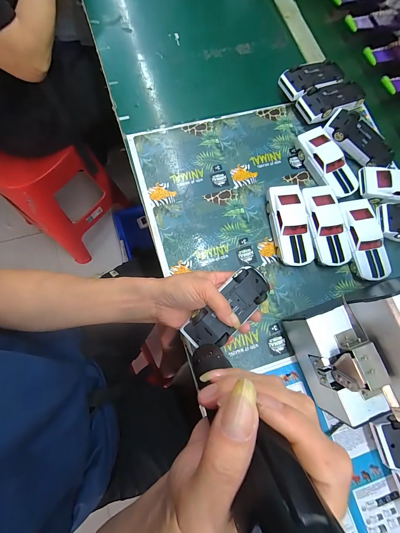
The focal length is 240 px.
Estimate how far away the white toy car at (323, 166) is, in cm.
41.2
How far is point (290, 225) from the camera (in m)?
0.364
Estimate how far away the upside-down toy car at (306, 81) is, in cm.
45.6
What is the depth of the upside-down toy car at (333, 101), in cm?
44.5
